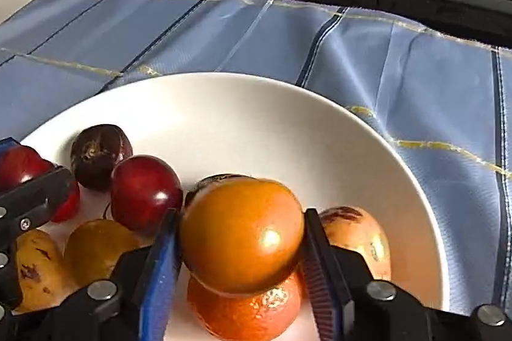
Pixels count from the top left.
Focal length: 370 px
**width of the smooth orange fruit at pixel (243, 225) more than 5.6 centimeters? Answer yes or no.**
No.

**In the picture, would the smooth orange fruit at pixel (243, 225) be moved right or left to get to the red fruit at pixel (145, 187)?**
Left.

**The red fruit at pixel (145, 187) is staying where it is; to get the smooth orange fruit at pixel (243, 225) there, must it go farther from the camera or closer to it?**
Farther.

**Is the red fruit at pixel (145, 187) narrower than 2 centimeters or not? Answer yes or no.**
No.

